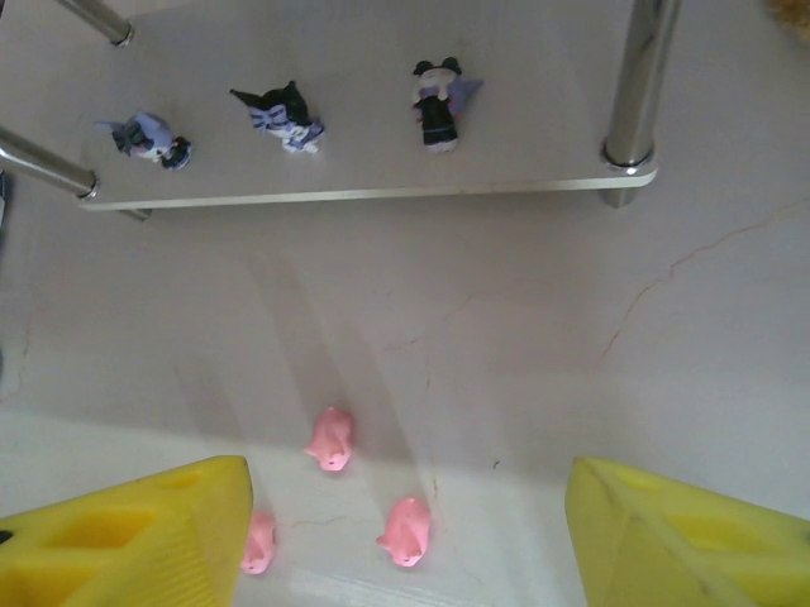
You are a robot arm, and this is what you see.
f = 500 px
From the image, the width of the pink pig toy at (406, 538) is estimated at 31mm.
